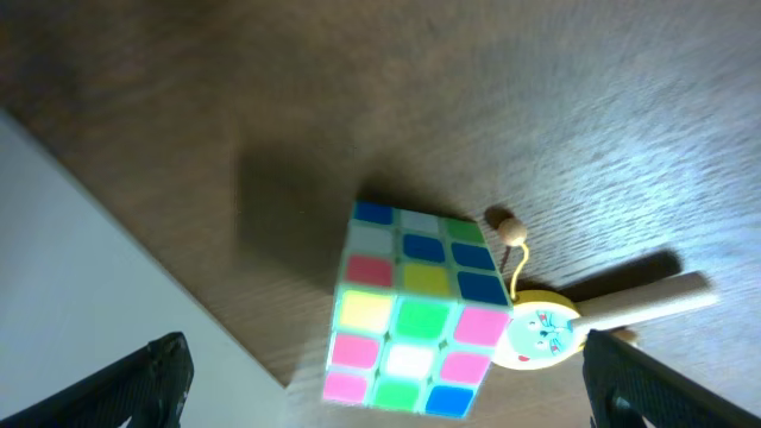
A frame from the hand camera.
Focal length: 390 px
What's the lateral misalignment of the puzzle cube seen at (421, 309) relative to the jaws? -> Right by 1.4 centimetres
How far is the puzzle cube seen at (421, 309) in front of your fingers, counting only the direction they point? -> ~2.6 centimetres
